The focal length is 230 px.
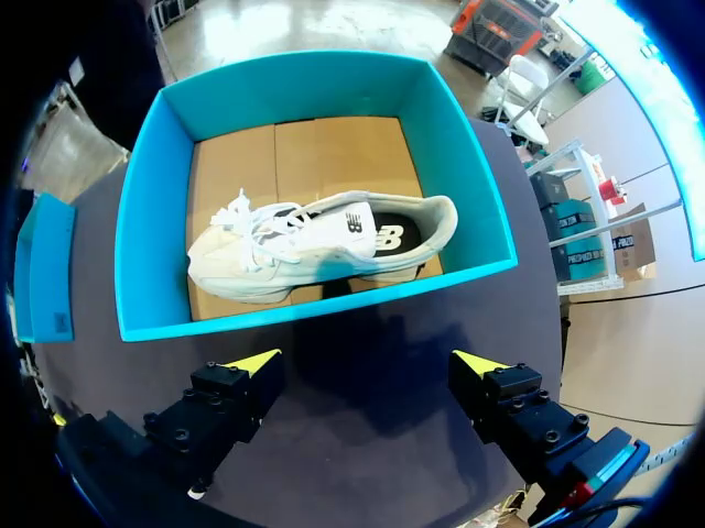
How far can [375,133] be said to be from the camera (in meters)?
0.33

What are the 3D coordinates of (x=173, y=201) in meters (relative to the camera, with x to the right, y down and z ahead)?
(-0.254, -0.090, 0.214)

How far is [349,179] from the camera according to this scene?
1.015 ft

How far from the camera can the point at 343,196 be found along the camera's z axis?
0.629 feet

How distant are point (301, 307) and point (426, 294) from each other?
8.37 inches

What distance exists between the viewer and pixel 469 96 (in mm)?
1571

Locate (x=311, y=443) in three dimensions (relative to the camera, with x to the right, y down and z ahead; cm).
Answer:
(-7.9, 24.3, 25.1)

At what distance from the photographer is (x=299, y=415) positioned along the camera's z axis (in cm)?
25.5

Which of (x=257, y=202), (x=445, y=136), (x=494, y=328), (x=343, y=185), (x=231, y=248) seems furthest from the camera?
(x=494, y=328)

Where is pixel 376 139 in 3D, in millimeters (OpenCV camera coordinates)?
(13, -210, 329)

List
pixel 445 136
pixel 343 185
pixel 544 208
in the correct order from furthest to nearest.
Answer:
1. pixel 544 208
2. pixel 343 185
3. pixel 445 136

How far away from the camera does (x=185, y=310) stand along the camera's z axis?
0.740 ft

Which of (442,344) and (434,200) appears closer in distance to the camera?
(434,200)

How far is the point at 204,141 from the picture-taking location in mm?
264

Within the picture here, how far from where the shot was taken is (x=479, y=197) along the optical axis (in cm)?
22.1

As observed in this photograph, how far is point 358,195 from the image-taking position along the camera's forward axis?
7.85 inches

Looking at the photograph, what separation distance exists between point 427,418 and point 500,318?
0.20 meters

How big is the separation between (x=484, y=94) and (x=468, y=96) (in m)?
0.32

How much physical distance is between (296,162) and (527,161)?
163.5 centimetres

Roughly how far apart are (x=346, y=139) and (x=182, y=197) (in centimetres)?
26.2

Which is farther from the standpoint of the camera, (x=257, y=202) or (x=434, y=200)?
(x=257, y=202)

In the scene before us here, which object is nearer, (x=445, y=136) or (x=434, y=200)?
(x=434, y=200)

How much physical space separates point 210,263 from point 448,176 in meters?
0.29
